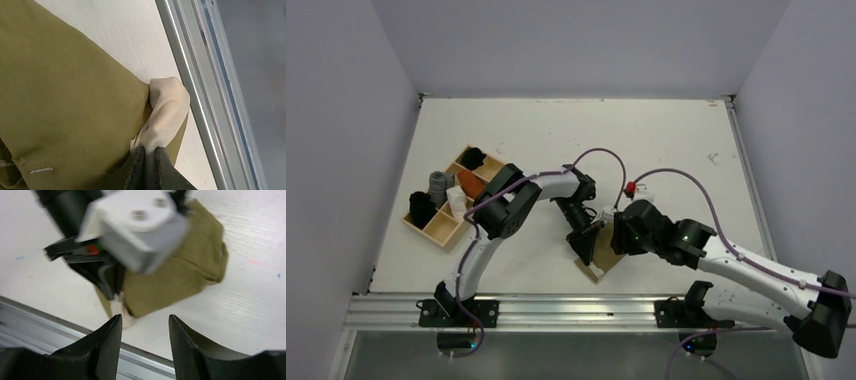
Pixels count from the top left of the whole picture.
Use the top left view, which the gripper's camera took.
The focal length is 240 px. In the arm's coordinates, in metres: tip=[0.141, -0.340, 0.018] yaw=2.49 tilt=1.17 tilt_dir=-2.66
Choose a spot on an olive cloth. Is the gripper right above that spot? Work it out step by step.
Olive cloth: pixel (45, 97)
Spot straight below the gripper: (150, 150)
Error right in the picture: about -0.062 m
Error up in the picture: about 0.025 m
Picture right, in the arm's axes = (cos(yaw), sin(yaw)) = (cos(2.49), sin(2.49)) = (-0.795, 0.606)
Picture up, in the arm's axes = (-sin(yaw), cos(yaw)) = (-0.606, -0.795)
Move = error right * picture right + error up * picture up = -0.062 * (-0.795, 0.606) + 0.025 * (-0.606, -0.795) = (0.034, -0.057) m
Goal = tip + move = (0.141, -0.340) + (0.034, -0.057) = (0.175, -0.397) m
Distance to move = sqrt(0.034^2 + (-0.057)^2) = 0.066 m
Lined up (within 0.02 m)? 0.066 >= 0.02, so no
